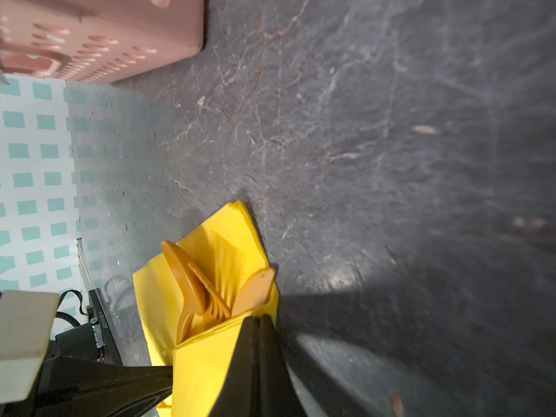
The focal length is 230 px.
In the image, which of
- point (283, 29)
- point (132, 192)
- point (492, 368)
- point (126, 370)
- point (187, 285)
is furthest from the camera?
point (132, 192)

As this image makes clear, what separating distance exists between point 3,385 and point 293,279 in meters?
0.119

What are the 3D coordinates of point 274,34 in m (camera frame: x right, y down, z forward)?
(-0.002, -0.056, 0.078)

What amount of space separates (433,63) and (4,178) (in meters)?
0.736

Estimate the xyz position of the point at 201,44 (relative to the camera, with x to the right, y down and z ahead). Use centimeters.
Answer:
(-3.5, -7.0, 10.1)

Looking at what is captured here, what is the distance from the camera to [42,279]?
1.801ft

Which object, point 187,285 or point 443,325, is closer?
point 443,325

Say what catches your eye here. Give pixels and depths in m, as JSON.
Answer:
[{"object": "slim orange-yellow plastic utensils", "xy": [191, 288], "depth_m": 0.117}, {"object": "straight flat stick", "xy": [254, 288], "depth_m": 0.096}]

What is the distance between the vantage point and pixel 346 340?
2.97 inches

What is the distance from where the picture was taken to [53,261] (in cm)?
55.3

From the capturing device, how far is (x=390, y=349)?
0.067 m

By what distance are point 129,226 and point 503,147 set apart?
0.852 ft

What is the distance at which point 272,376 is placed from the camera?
0.066 metres

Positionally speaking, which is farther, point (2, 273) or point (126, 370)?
point (2, 273)

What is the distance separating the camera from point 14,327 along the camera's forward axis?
8.7 cm

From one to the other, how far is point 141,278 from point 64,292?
618 mm

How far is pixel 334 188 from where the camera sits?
71 mm

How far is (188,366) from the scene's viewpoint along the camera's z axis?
0.129 meters
